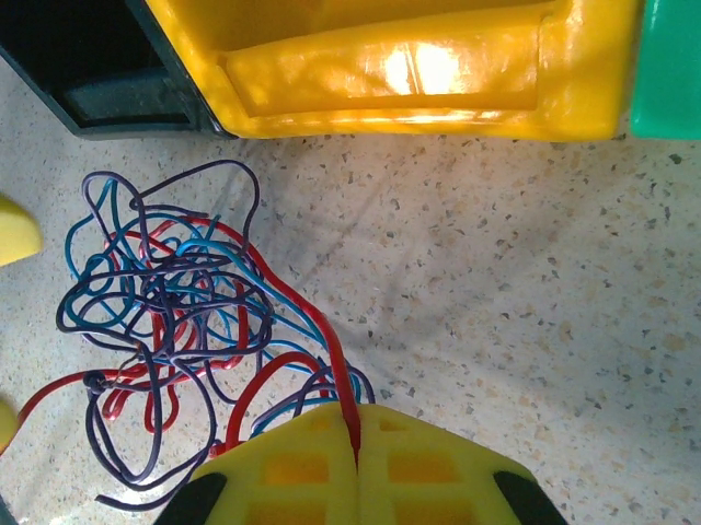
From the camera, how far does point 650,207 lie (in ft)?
0.352

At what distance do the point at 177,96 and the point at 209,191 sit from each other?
58mm

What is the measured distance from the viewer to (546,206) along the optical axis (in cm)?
12.1

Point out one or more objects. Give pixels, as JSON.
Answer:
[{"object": "cables", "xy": [164, 317]}]

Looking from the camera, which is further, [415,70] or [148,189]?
[148,189]

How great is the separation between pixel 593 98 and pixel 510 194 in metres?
0.045

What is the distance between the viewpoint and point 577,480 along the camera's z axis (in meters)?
0.114

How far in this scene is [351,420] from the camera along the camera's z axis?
0.263 ft

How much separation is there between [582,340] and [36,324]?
34.9cm

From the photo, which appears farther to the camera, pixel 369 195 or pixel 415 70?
pixel 369 195

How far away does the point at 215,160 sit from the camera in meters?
0.203

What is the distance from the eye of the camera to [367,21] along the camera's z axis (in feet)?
0.497

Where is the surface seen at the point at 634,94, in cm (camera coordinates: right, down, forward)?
(5.3, -3.2, 7.9)

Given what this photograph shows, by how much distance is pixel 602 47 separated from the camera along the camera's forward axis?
0.076 m

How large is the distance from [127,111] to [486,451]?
7.48 inches

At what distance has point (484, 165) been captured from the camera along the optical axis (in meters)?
0.131

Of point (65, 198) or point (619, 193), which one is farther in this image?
point (65, 198)

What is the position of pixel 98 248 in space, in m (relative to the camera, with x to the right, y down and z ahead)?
(-0.156, -0.011, 0.261)
